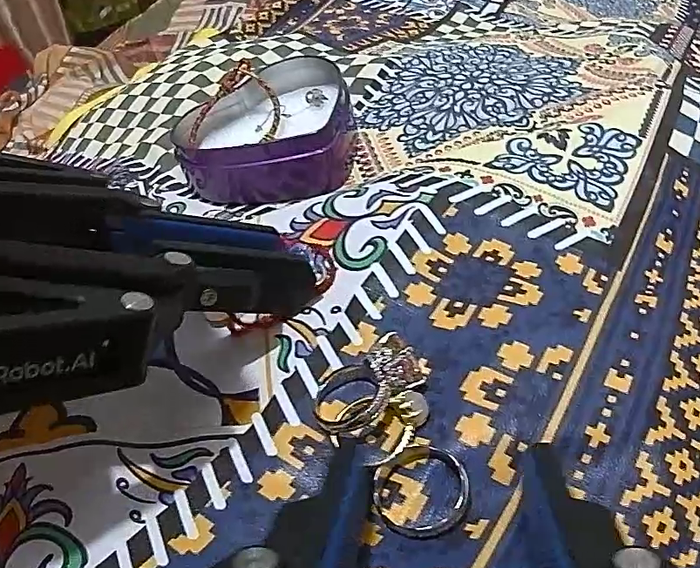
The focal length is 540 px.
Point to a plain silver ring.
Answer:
(422, 493)

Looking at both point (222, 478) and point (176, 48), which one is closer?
point (222, 478)

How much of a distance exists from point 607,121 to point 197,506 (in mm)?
210

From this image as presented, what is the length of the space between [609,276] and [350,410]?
3.78 inches

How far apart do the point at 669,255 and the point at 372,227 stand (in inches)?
4.19

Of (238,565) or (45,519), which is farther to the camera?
(45,519)

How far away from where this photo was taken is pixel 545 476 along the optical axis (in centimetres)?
9.8

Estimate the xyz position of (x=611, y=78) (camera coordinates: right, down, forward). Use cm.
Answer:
(14.0, -11.8, 25.9)

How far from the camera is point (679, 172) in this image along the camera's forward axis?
0.626 feet

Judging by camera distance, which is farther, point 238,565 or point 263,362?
point 263,362

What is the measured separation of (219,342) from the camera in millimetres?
160

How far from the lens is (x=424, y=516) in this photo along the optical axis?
0.108 meters

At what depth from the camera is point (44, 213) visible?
0.464 ft

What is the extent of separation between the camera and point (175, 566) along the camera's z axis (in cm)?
10.1

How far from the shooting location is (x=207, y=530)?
10.9 centimetres

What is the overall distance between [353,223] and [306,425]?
0.079 meters

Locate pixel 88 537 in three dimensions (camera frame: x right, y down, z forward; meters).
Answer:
(-0.064, 0.056, 0.105)

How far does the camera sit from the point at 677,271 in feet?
0.535
